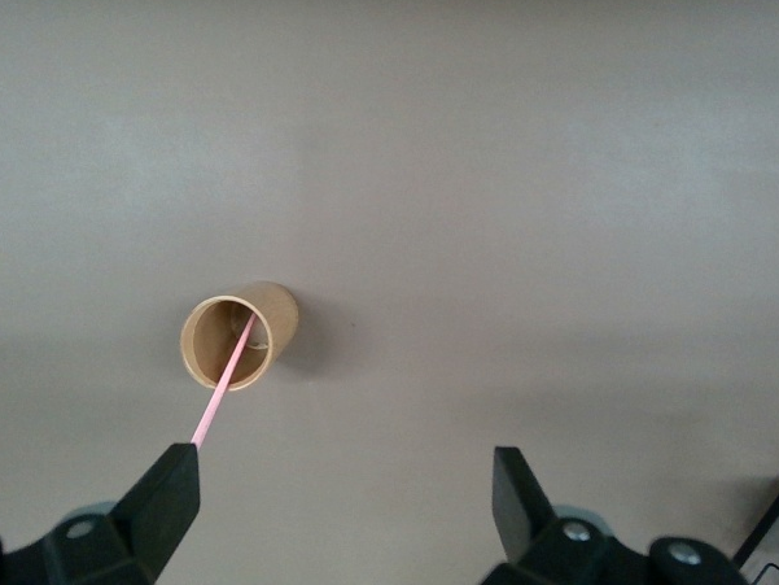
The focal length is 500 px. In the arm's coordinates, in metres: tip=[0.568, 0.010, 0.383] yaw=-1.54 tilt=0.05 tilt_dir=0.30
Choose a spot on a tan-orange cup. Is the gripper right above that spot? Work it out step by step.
Tan-orange cup: at (213, 328)
Going straight down, the gripper lands at: (375, 307)
Gap right in the picture ≈ -0.153 m
Gap up in the picture ≈ -0.009 m
Picture right, in the arm's axes = (cos(yaw), sin(yaw)) = (cos(-1.54), sin(-1.54)) = (0.031, -1.000)
Picture up, in the arm's axes = (-sin(yaw), cos(yaw)) = (1.000, 0.031)
Move = gap right × picture right + gap up × picture up = -0.153 × (0.031, -1.000) + (-0.009) × (1.000, 0.031) = (-0.014, 0.153) m
New position = tip + move = (0.568, 0.010) + (-0.014, 0.153) = (0.554, 0.163) m
Distance to move = √((-0.014)² + 0.153²) = 0.154 m
Lined up (within 0.02 m)? 0.154 ≥ 0.02, so no
